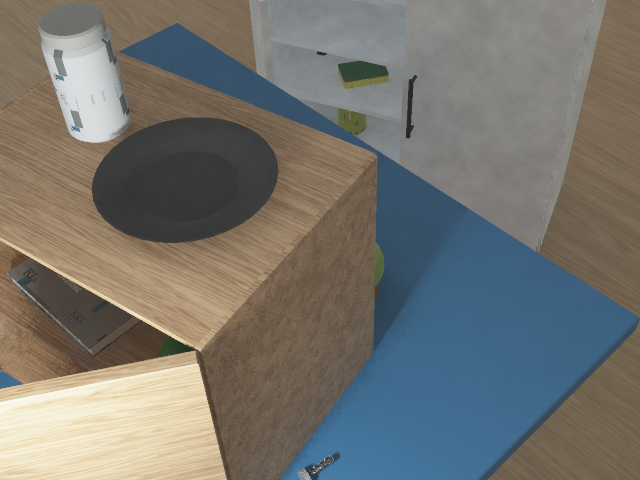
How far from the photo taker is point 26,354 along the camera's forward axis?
3.342ft

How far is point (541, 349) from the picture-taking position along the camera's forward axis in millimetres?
1005

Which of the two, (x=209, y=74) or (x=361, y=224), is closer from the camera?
(x=361, y=224)

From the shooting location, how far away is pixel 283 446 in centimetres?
87.0

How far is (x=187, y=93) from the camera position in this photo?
0.860 meters

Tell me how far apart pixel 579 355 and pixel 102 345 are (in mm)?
557

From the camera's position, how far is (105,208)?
725mm

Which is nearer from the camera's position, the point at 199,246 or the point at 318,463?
the point at 199,246

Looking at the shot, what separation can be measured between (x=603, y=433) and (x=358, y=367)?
0.980 meters

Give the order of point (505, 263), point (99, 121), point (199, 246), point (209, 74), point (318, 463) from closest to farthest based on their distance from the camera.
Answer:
1. point (199, 246)
2. point (99, 121)
3. point (318, 463)
4. point (505, 263)
5. point (209, 74)

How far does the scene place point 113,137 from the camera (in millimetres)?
805

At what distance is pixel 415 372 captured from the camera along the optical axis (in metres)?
0.989

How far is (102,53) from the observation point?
0.745 meters

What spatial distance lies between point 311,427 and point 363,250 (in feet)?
0.718

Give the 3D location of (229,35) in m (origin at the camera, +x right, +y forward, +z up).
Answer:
(-0.310, 2.840, 0.700)

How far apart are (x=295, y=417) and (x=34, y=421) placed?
0.307 meters

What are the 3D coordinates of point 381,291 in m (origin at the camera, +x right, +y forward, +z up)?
(0.080, 1.077, -0.067)
